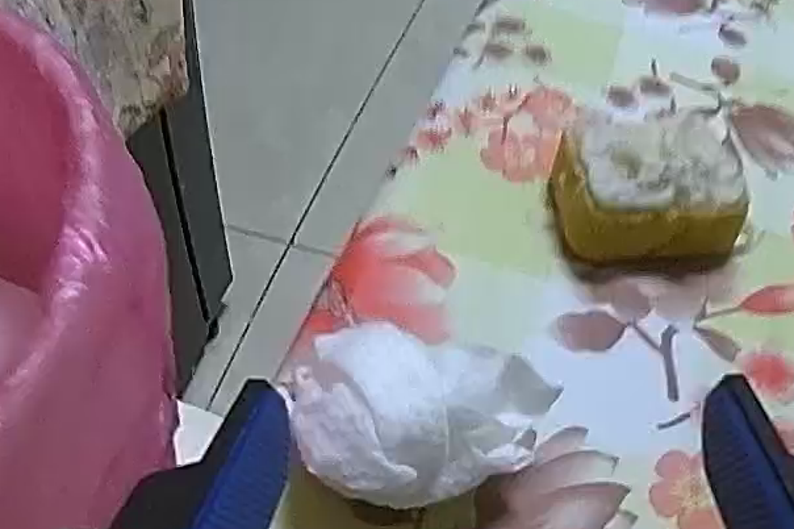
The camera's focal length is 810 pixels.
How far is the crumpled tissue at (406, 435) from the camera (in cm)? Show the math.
Physical size: about 4.4 cm
Opposite edges: (389, 507), (430, 342)
Apparent size = sqrt((430 - 389)^2 + (507 - 342)^2) = 170 px
Depth = focal length * physical size / apparent size = 810 * 4.4 / 170 = 21.0 cm
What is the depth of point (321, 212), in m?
1.100
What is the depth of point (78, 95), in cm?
20.6
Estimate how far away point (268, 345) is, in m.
0.942
